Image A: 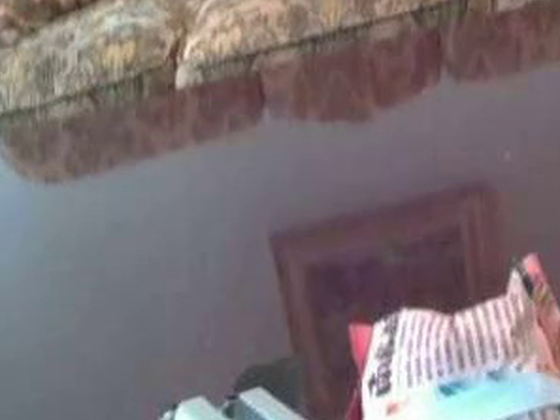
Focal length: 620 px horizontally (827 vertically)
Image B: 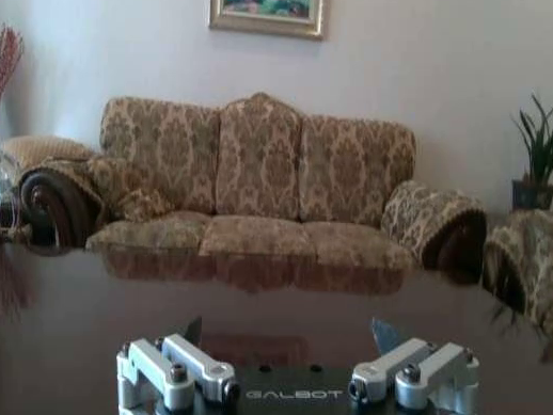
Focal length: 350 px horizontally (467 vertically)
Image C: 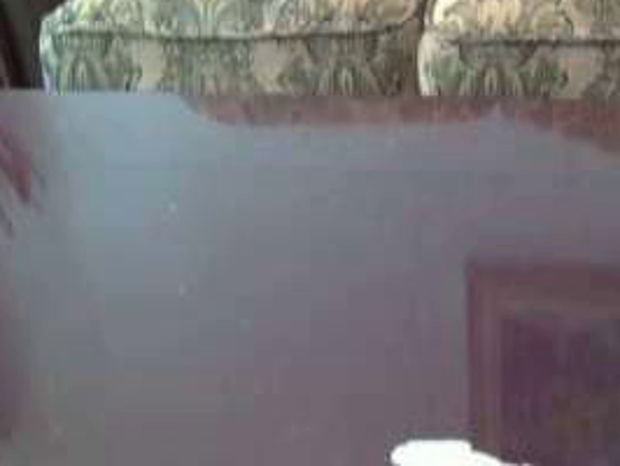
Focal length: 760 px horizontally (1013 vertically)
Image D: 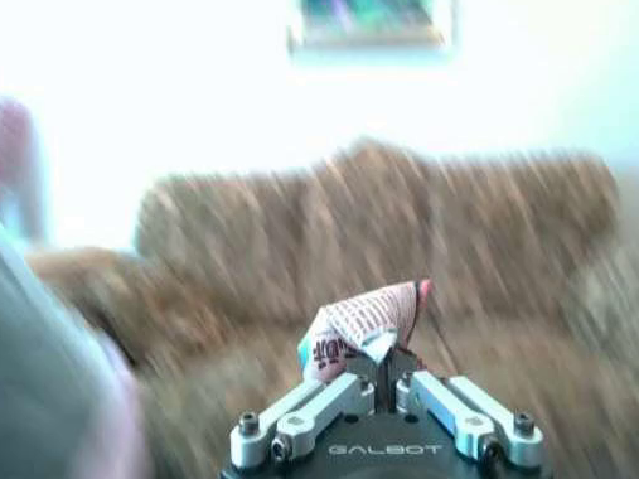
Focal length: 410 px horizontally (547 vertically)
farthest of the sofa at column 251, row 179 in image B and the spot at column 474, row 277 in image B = sofa at column 251, row 179 in image B
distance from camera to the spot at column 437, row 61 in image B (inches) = 100
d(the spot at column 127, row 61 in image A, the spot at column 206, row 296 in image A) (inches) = 30
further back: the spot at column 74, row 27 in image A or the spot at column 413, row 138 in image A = spot at column 74, row 27 in image A
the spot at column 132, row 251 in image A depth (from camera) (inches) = 20
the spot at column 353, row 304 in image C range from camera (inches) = 16
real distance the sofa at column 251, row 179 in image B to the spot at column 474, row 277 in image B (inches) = 51
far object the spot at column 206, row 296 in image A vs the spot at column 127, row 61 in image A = spot at column 127, row 61 in image A
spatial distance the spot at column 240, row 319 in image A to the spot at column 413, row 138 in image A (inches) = 8
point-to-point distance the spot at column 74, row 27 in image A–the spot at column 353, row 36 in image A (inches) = 22
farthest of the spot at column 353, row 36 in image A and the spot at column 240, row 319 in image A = spot at column 353, row 36 in image A
